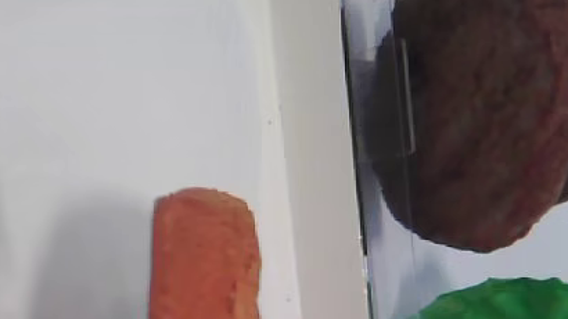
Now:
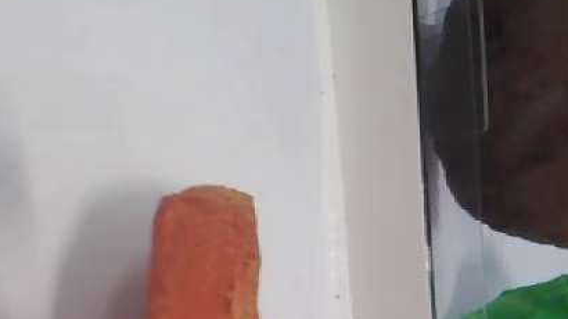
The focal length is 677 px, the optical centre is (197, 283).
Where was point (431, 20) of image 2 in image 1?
[367, 56]
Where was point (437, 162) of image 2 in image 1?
[375, 182]
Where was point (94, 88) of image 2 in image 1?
[65, 118]
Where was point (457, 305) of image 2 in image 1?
[400, 310]
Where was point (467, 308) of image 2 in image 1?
[409, 312]
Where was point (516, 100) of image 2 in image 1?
[434, 125]
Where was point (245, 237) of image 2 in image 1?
moved
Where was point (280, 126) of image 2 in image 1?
[230, 150]
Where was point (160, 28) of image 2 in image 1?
[121, 67]
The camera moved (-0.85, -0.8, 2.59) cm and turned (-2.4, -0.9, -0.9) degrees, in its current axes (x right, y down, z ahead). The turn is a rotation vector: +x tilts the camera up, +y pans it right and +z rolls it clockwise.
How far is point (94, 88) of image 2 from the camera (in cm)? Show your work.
Same point in image 1: (65, 118)
Lens distortion: small
Without the rotation = (65, 118) rotated by (2.4, 0.9, 0.9) degrees = (77, 86)
Disparity in x = 77 − 94 = -17 px
Pixels from centre = 77 − 197 = -120 px
Depth = (focal length × move right − pixels from centre × move ahead) / disparity = (677 × (-0.85) − (-120) × 2.59) / (-17) = (-575.45 − (-310.8)) / (-17) = -264.65 / (-17) = 15.6 cm
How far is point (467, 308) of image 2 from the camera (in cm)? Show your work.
Same point in image 1: (409, 312)
Lens distortion: small
Without the rotation = (409, 312) rotated by (2.4, 0.9, 0.9) degrees = (420, 287)
Disparity in x = 420 − 467 = -47 px
Pixels from centre = 420 − 197 = 223 px
Depth = (focal length × move right − pixels from centre × move ahead) / disparity = (677 × (-0.85) − 223 × 2.59) / (-47) = (-575.45 − 577.57) / (-47) = -1153.02 / (-47) = 24.5 cm
